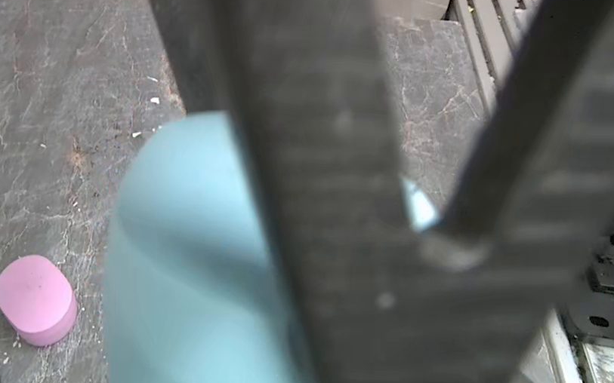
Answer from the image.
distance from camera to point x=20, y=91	0.483 meters
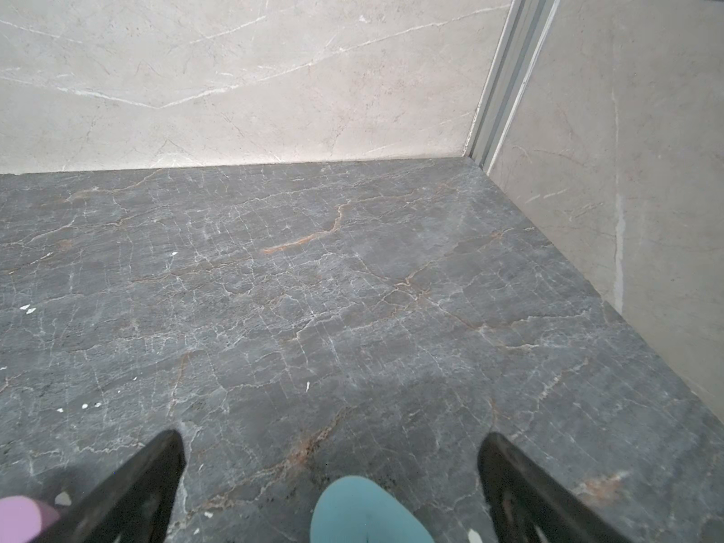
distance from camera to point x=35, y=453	0.152 meters
